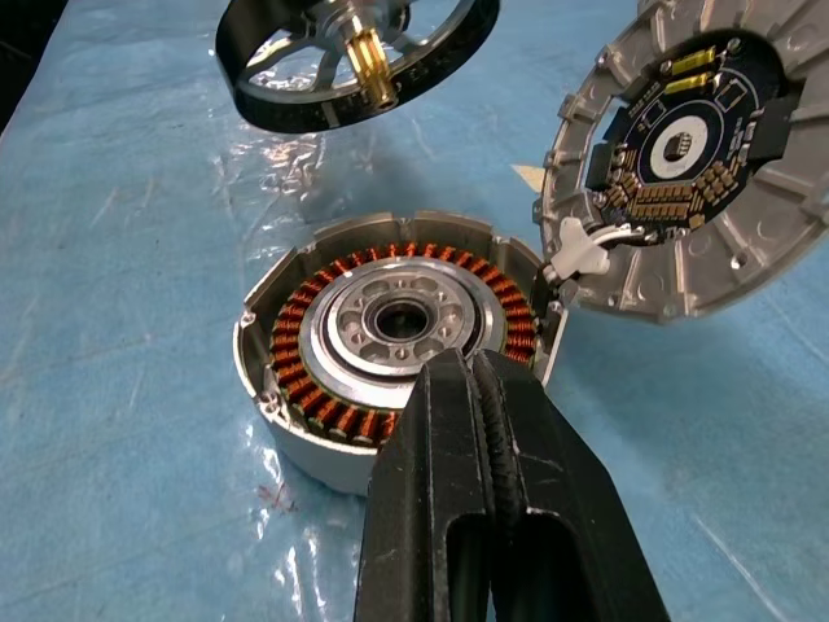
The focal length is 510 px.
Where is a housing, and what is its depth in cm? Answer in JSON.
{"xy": [395, 331], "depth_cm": 15.5}
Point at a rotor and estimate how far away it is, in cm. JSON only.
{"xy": [358, 52], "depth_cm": 14.9}
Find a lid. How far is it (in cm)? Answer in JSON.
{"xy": [693, 157], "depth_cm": 12.3}
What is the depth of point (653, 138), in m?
0.135
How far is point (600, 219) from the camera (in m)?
0.145
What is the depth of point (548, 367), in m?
0.126
